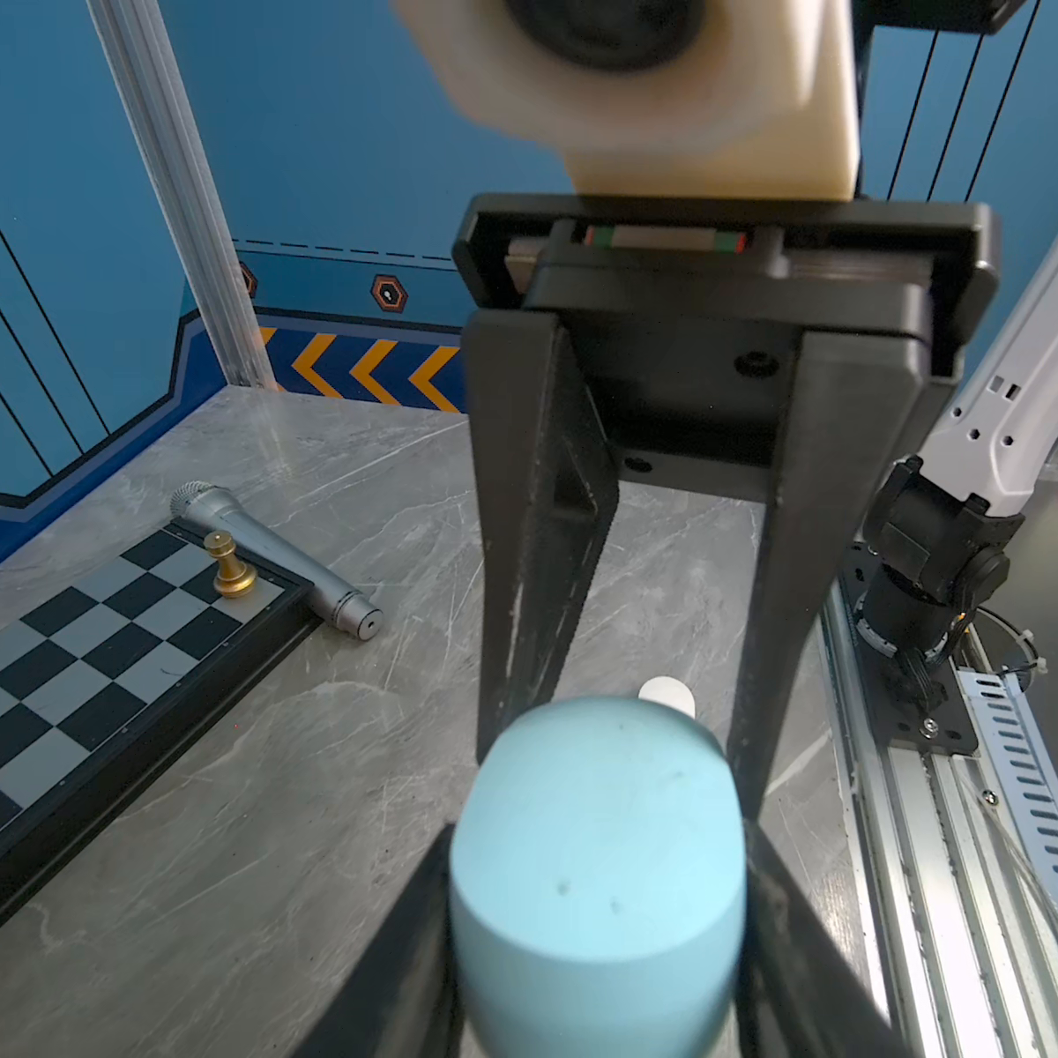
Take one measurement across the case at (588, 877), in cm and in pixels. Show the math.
True size: about 3.9 cm
Edges: (450, 877), (746, 877)
Size in the image = 746 - 450 = 296 px
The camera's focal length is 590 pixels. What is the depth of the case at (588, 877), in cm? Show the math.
Depth = focal length * true size / size in the image = 590 * 3.9 / 296 = 7.8 cm
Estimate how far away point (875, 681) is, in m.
0.453
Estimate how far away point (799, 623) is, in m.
0.096
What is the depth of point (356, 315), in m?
0.749
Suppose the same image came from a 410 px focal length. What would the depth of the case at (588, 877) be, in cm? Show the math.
Depth = focal length * true size / size in the image = 410 * 3.9 / 296 = 5.4 cm
